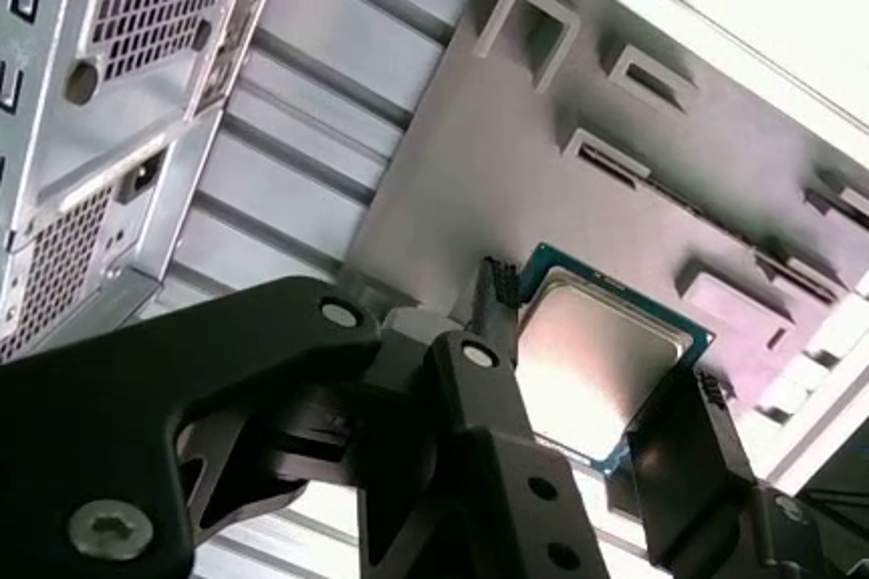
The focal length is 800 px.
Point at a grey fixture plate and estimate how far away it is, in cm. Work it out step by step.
Position in the image: (569, 130)
Opposite edges: (424, 98), (824, 317)
Span in the image = sqrt((824 - 424)^2 + (317 - 98)^2) = 456 px
Actual span: about 21.4 cm
Distance from the camera = focal length * actual span / span in the image = 800 * 21.4 / 456 = 37.5 cm
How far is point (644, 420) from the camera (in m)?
0.155
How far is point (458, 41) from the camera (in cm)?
32.7
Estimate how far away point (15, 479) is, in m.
0.065
